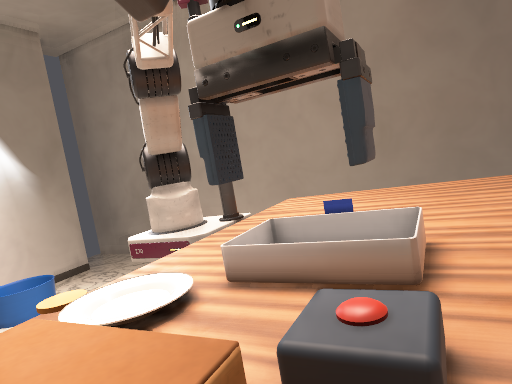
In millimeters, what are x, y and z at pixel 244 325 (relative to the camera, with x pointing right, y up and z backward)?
(-12, -139, -363)

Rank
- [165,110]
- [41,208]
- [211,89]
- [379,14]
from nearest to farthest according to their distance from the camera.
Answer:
1. [211,89]
2. [165,110]
3. [379,14]
4. [41,208]

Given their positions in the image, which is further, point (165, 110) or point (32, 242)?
point (32, 242)

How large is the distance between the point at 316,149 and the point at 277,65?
2.966 m

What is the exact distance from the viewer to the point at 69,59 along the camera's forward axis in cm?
437.2

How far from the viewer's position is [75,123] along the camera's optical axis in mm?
4507

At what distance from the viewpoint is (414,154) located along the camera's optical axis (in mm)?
2765

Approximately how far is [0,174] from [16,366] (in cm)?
386.1

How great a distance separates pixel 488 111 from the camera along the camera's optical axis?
98.56 inches

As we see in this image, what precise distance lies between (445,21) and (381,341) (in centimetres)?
297.4

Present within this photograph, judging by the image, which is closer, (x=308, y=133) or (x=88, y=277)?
(x=308, y=133)

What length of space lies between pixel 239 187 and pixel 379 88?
62.26 inches

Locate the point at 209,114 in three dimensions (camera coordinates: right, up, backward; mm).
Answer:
(-35, 58, -260)

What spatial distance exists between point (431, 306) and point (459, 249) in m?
0.279

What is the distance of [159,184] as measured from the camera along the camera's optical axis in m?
1.205

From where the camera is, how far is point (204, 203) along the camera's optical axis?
3.772 metres

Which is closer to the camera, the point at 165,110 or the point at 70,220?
the point at 165,110

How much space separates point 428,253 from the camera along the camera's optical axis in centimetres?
48.4

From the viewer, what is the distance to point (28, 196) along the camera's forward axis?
11.371 ft

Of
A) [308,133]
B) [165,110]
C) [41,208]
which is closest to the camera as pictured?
[165,110]

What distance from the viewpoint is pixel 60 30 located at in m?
3.770

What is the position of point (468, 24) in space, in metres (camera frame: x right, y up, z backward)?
(1.506, 1.187, -2.477)

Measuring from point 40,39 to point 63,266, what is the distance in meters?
2.527
